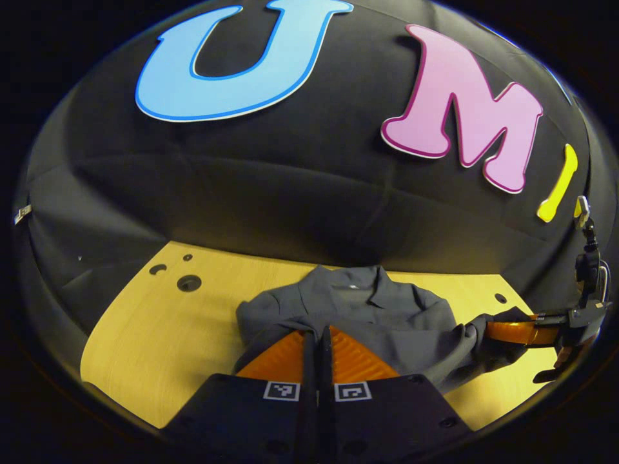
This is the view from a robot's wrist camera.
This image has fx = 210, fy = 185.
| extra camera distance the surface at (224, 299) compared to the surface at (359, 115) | 10.6 cm |
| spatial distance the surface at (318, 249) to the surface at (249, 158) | 24.0 cm |
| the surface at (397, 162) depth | 27.2 cm |
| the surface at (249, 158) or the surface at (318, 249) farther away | The surface at (318, 249) |
